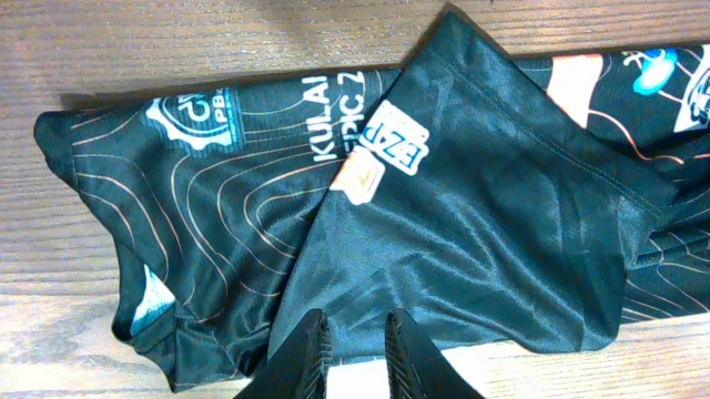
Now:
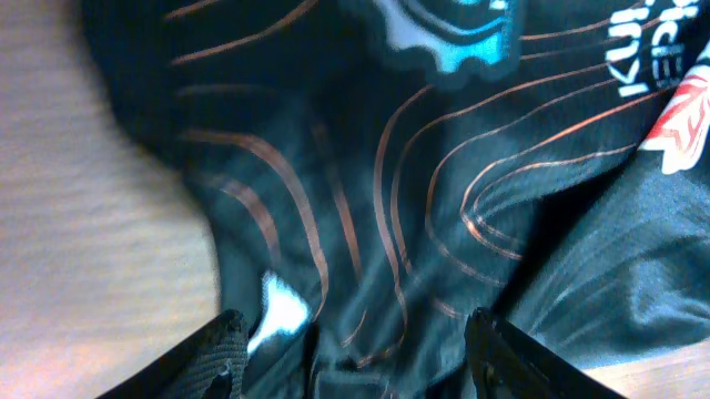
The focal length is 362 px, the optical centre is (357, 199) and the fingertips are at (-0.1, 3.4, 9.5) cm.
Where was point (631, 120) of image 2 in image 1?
[323, 173]
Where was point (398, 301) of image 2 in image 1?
[221, 278]
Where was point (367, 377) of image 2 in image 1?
[203, 332]
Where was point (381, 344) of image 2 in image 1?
[210, 309]
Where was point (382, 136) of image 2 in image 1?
[171, 178]
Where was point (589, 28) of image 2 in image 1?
[293, 126]
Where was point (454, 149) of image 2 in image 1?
[220, 186]
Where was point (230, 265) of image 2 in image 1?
[123, 252]
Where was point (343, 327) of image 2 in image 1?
[182, 294]
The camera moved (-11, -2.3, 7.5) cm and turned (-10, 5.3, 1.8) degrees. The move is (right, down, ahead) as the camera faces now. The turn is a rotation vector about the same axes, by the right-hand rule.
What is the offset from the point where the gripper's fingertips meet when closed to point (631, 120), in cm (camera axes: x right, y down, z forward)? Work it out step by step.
In image 1: (323, 173)
Lens distortion: small
Corrected for the turn = (323, 173) rotated by (10, -5.3, -1.8) degrees = (285, 109)
Parallax in x = 285 - 631 = -346 px
Pixels from centre = 285 - 357 = -72 px
Depth = (focal length * move right - pixels from centre * move ahead) / parallax = (362 * (-11) - (-72) * 7.5) / (-346) = (-3982 - (-540)) / (-346) = -3442 / (-346) = 9.9 cm
Right of the camera ~ 7.7 cm
Down from the camera ~ -2.2 cm
Offset = (right, down, depth) - fingertips = (7.7, -2.2, 9.9) - (-0.1, 3.4, 9.5) = (7.8, -5.6, 0.4) cm
Would the fingertips close on that exact spot? no
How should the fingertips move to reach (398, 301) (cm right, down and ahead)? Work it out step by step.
In image 1: (221, 278)
Lens distortion: small
Corrected for the turn = (221, 278) rotated by (10, -5.3, -1.8) degrees = (187, 220)
Parallax in x = 187 - 398 = -211 px
Pixels from centre = 187 - 357 = -170 px
Depth = (focal length * move right - pixels from centre * move ahead) / parallax = (362 * (-11) - (-170) * 7.5) / (-211) = (-3982 - (-1275)) / (-211) = -2707 / (-211) = 12.8 cm
Right of the camera = (x - centre x) * depth / focal length = (398 - 357) * 12.8 / 362 = 1.4 cm
Down from the camera = (y - centre y) * depth / focal length = (301 - 199) * 12.8 / 362 = 3.6 cm
Offset = (right, down, depth) - fingertips = (1.4, 3.6, 12.8) - (-0.1, 3.4, 9.5) = (1.5, 0.2, 3.3) cm
Would the fingertips close on that exact spot? no
